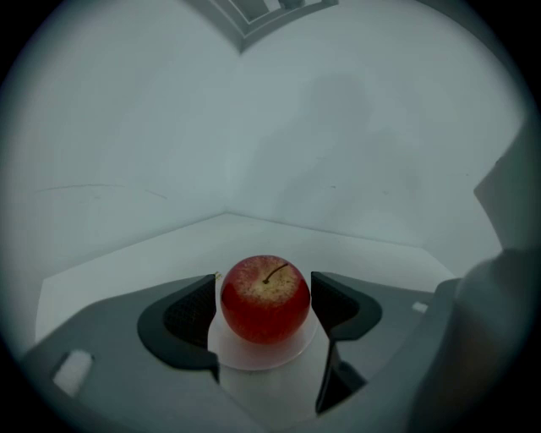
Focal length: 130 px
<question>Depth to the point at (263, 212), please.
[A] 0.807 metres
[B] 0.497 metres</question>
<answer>B</answer>
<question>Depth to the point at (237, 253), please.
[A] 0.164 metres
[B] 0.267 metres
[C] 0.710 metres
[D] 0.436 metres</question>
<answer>B</answer>
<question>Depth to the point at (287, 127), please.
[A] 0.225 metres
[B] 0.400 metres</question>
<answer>B</answer>
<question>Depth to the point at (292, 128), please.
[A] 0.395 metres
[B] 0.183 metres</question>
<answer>A</answer>
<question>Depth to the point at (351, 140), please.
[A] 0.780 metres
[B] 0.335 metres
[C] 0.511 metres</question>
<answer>B</answer>
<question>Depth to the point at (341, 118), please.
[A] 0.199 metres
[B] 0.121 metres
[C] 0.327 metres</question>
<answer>C</answer>
